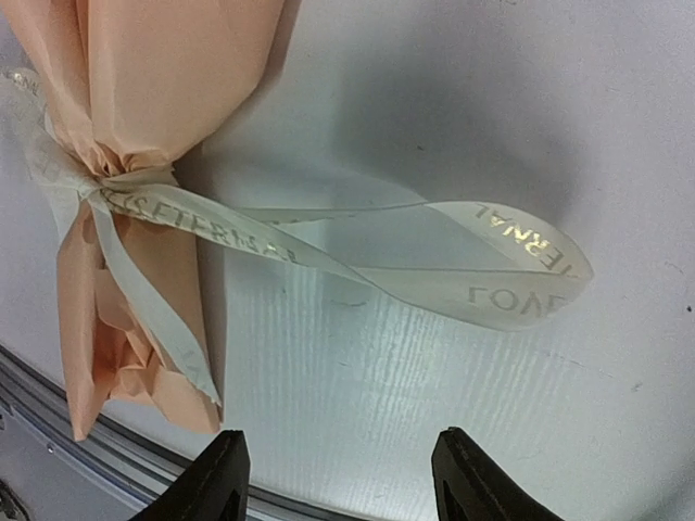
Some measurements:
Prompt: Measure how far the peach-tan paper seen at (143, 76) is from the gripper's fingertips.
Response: 140mm

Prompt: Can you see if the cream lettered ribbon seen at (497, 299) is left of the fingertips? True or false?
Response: false

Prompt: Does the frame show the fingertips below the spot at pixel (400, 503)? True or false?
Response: false

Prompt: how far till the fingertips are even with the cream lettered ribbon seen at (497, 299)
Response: 63mm

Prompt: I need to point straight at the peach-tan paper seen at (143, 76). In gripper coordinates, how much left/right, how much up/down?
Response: left: 73mm; up: 98mm

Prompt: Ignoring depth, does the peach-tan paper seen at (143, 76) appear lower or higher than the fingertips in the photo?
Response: higher

